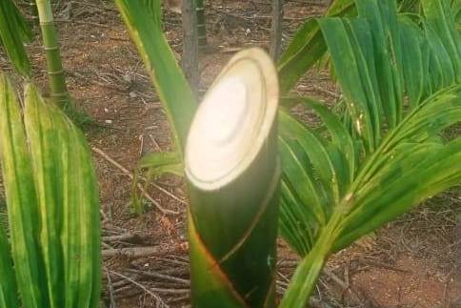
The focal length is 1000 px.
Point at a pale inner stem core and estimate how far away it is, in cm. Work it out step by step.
Position in the image: (232, 121)
Endpoints: (202, 190), (263, 52)
Apparent span = √((263 - 202)² + (190 - 52)²) = 151 px
Actual span ≈ 16.7 cm
Depth = focal length · actual span / apparent span = 1000 · 16.7 / 151 = 110.6 cm
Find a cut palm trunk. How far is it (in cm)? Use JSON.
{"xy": [234, 212], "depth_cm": 110.6}
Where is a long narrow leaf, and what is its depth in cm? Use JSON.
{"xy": [21, 202], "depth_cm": 127.7}
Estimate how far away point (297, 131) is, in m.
1.598
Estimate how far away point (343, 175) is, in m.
1.555
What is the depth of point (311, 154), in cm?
155.7
